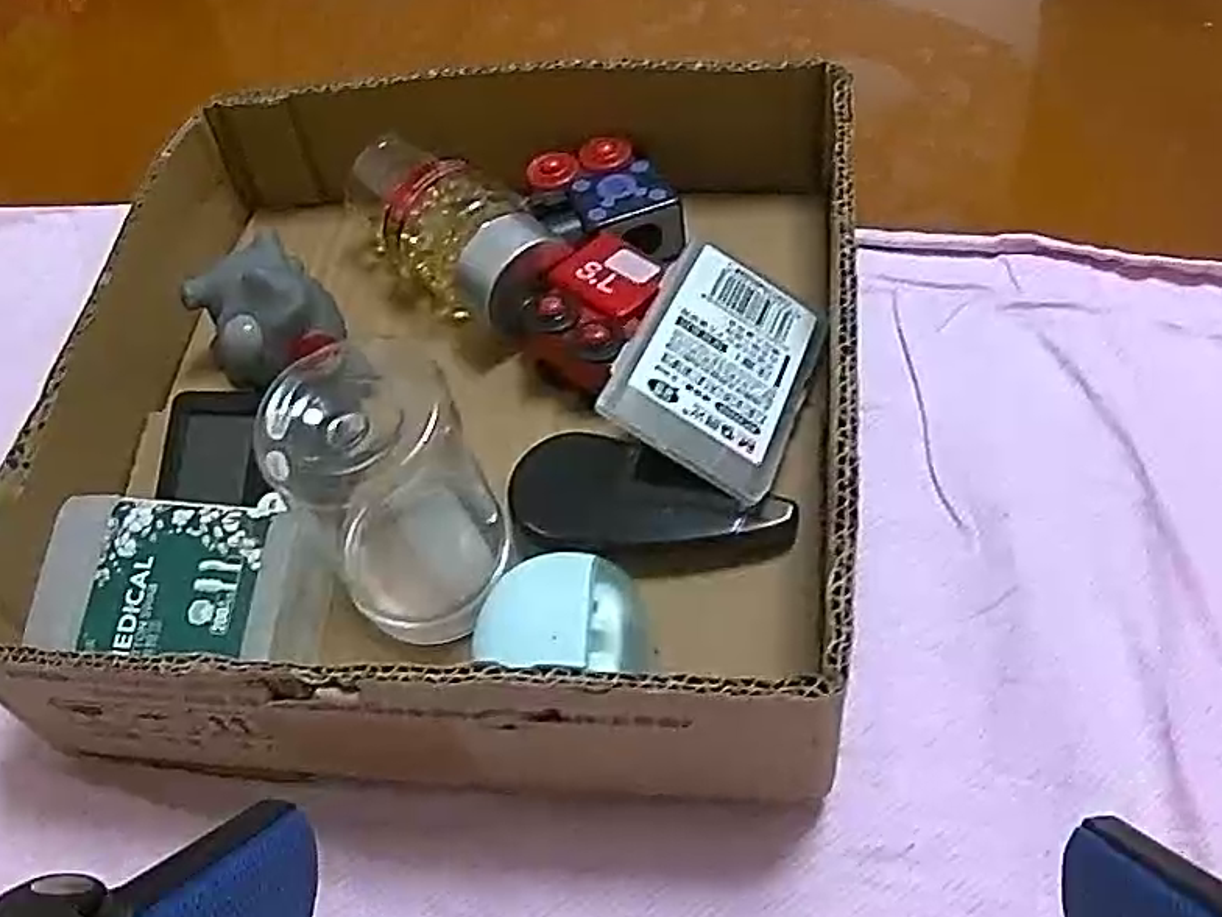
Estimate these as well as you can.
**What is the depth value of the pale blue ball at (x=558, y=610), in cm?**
31.4 centimeters

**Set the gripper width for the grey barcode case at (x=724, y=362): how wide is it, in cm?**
5.3 centimeters

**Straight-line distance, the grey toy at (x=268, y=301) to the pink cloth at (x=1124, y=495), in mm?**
283 millimeters

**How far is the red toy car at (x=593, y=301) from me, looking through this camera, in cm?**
36.5 centimeters

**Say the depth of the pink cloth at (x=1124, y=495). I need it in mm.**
366 millimeters

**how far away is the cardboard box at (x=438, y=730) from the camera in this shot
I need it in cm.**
28.4 centimeters

